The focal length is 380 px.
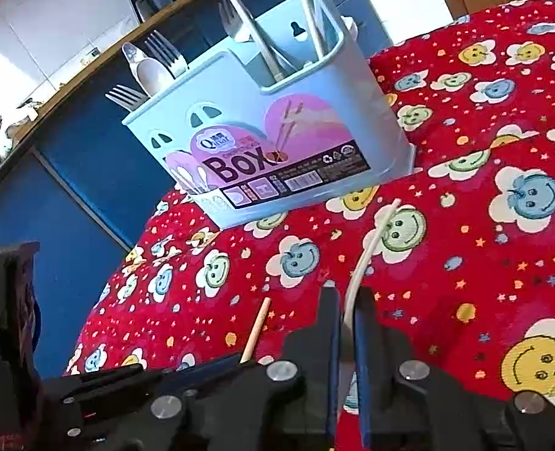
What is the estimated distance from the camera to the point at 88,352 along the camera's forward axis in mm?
353

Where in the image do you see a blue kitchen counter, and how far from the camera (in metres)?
(35, 219), 0.605 metres

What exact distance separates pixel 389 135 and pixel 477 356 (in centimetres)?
15.7

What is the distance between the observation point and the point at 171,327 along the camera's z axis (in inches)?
11.43

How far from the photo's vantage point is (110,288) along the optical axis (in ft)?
1.392

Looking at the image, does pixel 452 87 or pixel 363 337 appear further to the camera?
pixel 452 87

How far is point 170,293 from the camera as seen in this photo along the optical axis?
1.042ft

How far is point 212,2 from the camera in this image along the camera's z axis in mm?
816

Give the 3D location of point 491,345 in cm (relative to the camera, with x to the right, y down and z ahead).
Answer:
(8.4, 5.0, 12.7)

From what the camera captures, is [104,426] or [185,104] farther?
[185,104]

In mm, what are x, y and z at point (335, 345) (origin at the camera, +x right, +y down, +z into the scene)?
(14, 31, 93)

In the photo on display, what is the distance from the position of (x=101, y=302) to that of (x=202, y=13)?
0.720 meters

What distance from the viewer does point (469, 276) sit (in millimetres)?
156

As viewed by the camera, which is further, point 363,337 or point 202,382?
point 202,382

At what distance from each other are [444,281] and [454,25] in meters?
0.320

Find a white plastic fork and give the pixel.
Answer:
(170, 57)

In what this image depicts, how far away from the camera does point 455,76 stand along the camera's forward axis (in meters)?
0.295

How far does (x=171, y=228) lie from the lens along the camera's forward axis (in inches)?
17.70

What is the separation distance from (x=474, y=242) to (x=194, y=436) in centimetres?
15.4
